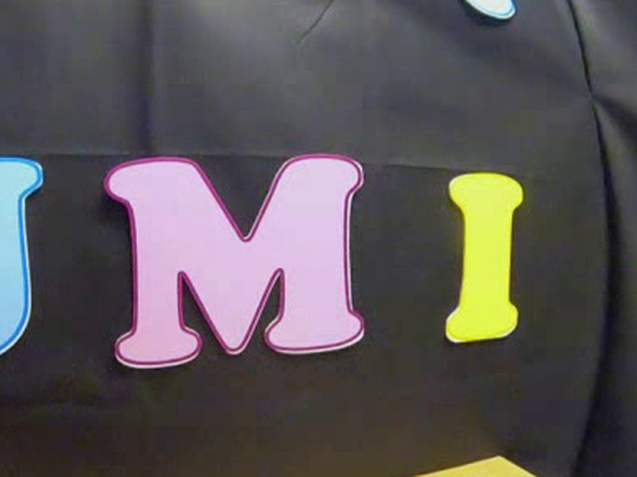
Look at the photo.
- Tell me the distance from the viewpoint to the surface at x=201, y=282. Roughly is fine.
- About 0.72 m.
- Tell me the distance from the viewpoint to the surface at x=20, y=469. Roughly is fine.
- About 0.65 m.
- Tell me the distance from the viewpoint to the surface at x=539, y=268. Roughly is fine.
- About 0.98 m.
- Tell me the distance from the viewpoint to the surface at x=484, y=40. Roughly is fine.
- About 0.96 m.
